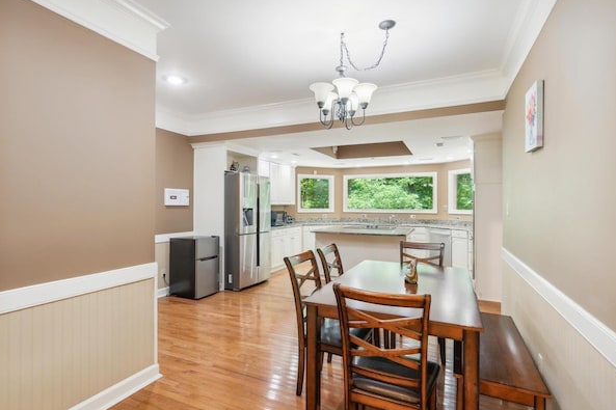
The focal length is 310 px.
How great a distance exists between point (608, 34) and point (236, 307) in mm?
4081

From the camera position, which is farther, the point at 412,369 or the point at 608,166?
the point at 412,369

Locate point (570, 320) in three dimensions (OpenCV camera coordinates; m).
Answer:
(1.20, 0.53, 1.48)

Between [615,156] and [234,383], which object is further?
[234,383]

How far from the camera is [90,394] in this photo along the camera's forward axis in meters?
1.99

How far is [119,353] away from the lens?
218cm

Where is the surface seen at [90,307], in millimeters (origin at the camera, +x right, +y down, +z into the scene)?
(-1400, 661, 1991)

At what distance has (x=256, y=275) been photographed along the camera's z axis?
5.18 metres

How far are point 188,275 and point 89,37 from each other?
128 inches

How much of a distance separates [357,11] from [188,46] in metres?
1.46

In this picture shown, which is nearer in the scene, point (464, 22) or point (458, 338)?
point (458, 338)

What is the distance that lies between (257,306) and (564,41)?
12.8ft

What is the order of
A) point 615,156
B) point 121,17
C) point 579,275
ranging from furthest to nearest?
point 121,17
point 579,275
point 615,156

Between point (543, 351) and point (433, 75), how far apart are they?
2.63 metres

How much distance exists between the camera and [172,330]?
3.33 meters

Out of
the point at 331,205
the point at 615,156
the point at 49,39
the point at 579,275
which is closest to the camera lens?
the point at 615,156

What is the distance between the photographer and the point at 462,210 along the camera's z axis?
7051 mm

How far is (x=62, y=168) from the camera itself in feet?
5.98

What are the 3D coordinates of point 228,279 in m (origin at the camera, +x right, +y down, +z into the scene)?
(-1.27, 1.18, 4.95)

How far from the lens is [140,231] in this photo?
2.30 metres

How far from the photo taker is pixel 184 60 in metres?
2.94

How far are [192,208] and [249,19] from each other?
3426mm

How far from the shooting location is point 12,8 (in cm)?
159
